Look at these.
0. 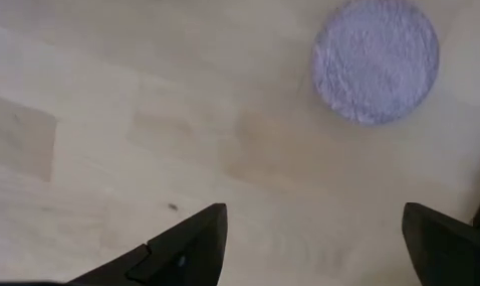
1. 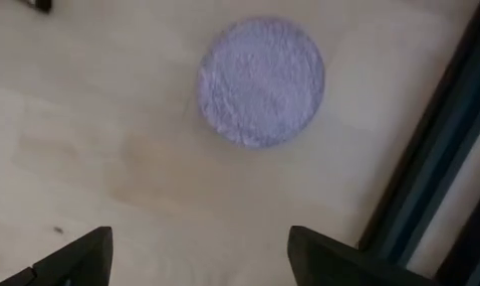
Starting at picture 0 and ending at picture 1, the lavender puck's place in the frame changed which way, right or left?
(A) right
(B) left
(B)

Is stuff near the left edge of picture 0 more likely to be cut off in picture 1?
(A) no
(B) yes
(B)

